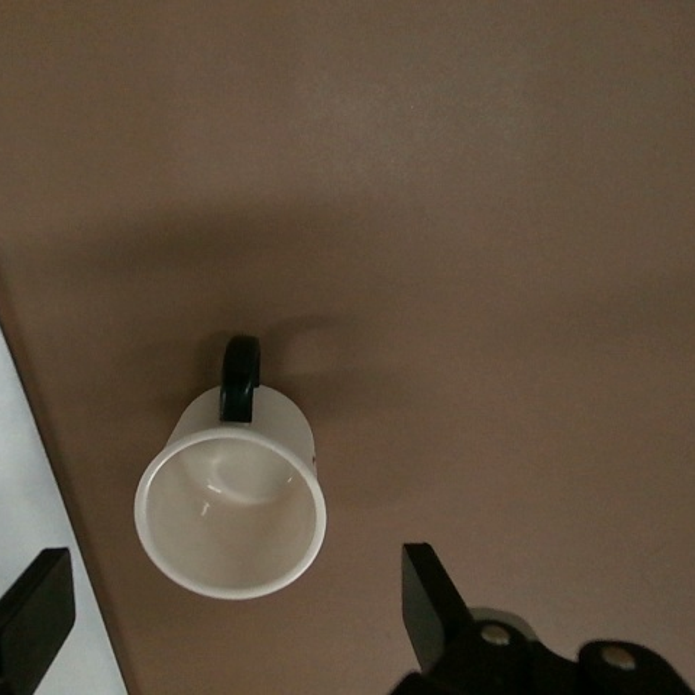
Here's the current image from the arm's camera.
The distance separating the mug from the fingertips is 0.205 m.
